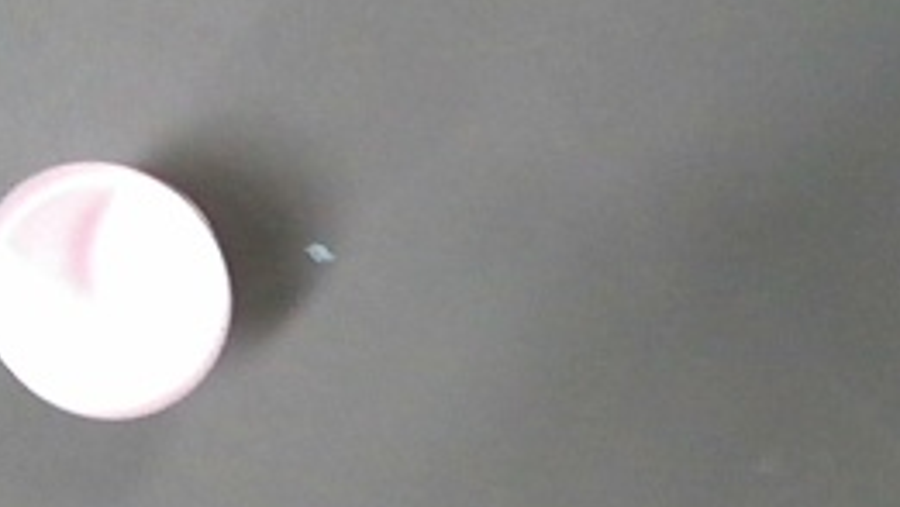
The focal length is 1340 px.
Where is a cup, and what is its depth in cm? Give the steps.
Location: (98, 291)
Edge pixels: (45, 175), (162, 409)
Size in pixels = sqrt((162 - 45)**2 + (409 - 175)**2) = 262 px
Physical size ~ 8.1 cm
Depth = focal length * physical size / size in pixels = 1340 * 8.1 / 262 = 41.4 cm
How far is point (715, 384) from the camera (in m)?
0.522
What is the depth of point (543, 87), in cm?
49.0
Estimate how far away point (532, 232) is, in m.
0.502
